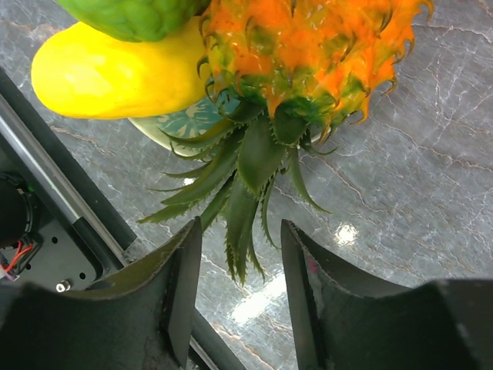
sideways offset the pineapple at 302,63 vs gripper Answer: right: 25 mm
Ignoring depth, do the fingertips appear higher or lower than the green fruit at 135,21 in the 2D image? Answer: lower
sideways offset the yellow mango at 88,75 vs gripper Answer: left: 84 mm
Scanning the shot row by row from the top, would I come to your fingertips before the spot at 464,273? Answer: yes
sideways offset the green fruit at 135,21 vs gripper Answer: left: 44 mm
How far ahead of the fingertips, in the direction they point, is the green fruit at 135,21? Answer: 54 mm
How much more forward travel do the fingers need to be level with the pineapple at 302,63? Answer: 33 mm
